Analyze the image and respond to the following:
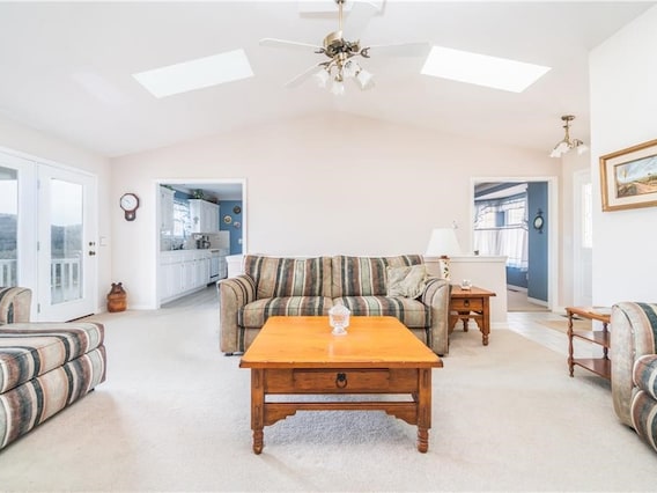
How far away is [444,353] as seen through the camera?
2.95 meters

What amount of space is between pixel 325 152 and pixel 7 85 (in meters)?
3.50

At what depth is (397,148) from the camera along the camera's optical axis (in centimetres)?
501

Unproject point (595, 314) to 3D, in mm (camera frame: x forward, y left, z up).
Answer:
(2265, -1799, -457)

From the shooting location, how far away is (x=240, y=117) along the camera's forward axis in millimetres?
4601

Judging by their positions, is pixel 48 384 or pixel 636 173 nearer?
pixel 48 384

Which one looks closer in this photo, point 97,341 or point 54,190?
point 97,341

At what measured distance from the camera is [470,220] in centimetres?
494

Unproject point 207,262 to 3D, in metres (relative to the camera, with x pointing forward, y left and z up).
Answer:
(7.58, 2.77, -0.36)

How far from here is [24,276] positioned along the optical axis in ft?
11.7

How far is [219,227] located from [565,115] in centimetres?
791

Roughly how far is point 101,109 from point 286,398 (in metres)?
3.66

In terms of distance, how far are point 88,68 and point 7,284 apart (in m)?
2.33

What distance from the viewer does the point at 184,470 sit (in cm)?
144

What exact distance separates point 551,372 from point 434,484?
5.84 ft

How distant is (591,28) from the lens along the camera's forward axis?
8.13 feet

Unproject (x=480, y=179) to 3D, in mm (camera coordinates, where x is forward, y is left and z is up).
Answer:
(4950, -2253, 985)

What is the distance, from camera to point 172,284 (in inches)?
225

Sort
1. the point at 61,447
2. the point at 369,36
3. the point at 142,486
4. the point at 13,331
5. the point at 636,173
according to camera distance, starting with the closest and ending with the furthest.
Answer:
1. the point at 142,486
2. the point at 61,447
3. the point at 13,331
4. the point at 636,173
5. the point at 369,36

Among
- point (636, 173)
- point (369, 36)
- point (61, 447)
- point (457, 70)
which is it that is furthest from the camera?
point (457, 70)

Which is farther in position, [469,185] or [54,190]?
[469,185]

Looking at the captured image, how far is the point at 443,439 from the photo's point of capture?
167cm

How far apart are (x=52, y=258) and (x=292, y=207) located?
3.05m
